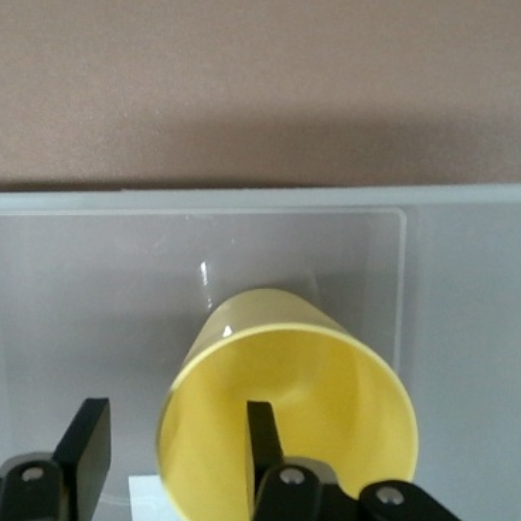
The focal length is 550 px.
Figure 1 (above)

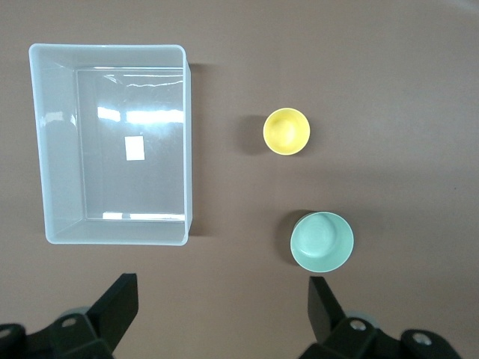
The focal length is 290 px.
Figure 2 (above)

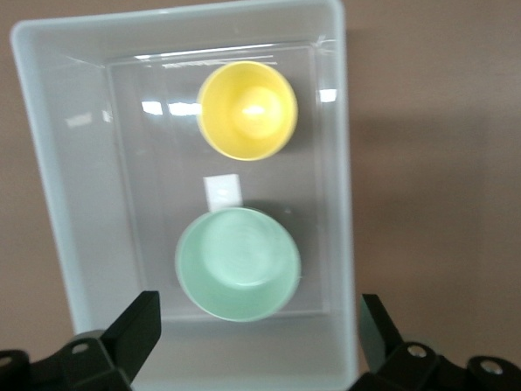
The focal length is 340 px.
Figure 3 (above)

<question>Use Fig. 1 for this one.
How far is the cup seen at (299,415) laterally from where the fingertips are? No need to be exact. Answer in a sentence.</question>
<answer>The side offset from the fingertips to the cup seen at (299,415) works out to 48 mm to the right.</answer>
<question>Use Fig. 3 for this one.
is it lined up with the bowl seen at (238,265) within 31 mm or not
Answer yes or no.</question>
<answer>no</answer>
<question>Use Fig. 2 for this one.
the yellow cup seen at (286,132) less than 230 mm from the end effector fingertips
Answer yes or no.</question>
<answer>no</answer>
